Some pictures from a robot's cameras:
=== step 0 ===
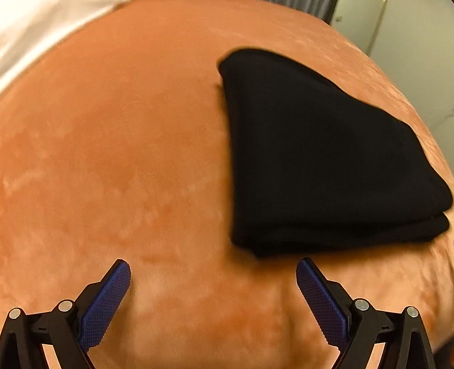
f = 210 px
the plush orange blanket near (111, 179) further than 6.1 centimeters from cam Yes.
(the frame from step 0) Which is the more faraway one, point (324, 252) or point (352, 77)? Point (352, 77).
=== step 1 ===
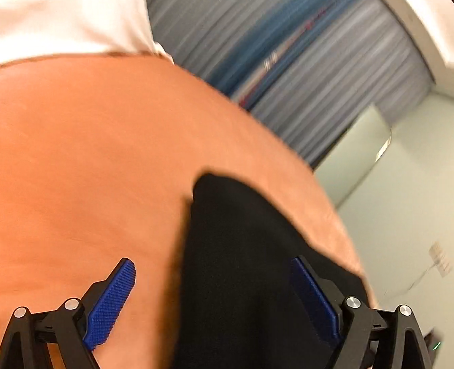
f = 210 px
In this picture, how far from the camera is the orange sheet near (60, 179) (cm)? Around 12.9 centimeters.
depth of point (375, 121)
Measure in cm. Around 175.1 centimeters.
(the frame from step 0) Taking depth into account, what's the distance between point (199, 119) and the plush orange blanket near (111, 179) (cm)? Around 10.3 centimeters.
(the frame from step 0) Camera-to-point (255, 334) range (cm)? Around 10.9 centimeters.
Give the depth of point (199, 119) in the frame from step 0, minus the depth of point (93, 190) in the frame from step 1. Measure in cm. 5.4 centimeters.
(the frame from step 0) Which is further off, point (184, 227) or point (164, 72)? Point (164, 72).
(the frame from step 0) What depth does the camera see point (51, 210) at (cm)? Around 12.5 centimeters.
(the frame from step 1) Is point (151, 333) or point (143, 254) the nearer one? Point (151, 333).
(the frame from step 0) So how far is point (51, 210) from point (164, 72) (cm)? Around 21.7 centimeters.
